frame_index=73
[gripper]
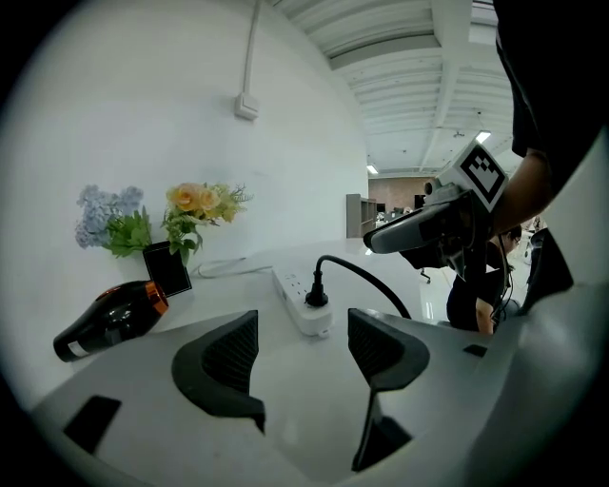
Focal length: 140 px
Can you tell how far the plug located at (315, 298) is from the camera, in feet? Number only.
0.7
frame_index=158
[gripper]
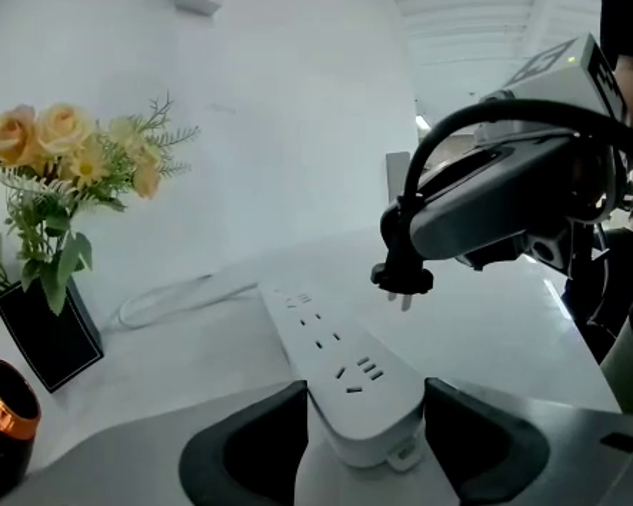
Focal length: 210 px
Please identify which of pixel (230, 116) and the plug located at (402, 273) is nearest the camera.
plug located at (402, 273)
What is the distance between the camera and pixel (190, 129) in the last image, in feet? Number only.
1.2
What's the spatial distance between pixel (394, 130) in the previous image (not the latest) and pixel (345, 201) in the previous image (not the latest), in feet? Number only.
10.5
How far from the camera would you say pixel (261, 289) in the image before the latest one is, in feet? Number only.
1.1
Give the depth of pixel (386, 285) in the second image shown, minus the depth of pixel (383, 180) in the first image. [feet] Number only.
-15.3
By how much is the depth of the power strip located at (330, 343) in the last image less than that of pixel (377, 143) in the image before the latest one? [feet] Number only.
10.6
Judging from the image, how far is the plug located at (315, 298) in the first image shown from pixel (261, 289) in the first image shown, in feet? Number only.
0.6
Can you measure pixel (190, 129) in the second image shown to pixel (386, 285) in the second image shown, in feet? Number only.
1.5
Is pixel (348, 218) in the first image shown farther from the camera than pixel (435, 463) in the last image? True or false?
True.
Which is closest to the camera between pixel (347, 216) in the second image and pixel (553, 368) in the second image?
pixel (553, 368) in the second image
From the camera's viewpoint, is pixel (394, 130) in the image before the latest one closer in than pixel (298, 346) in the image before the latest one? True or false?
False.
